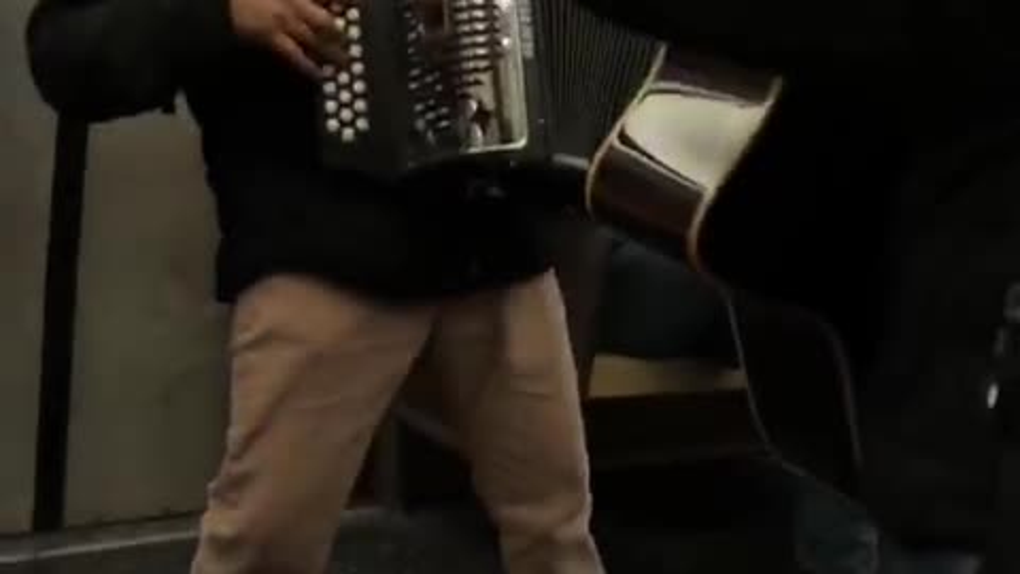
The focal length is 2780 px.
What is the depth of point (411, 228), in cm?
335.1
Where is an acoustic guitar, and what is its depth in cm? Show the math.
Position in the image: (729, 243)
Opposite edges: (653, 69), (848, 490)
Size in pixels = √((848 - 653)² + (490 - 69)²) = 464 px
Real size ≈ 48.0 cm
Depth = focal length × real size / size in pixels = 2780 × 48.0 / 464 = 287.6 cm
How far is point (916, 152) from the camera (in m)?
2.77
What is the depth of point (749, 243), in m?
2.83
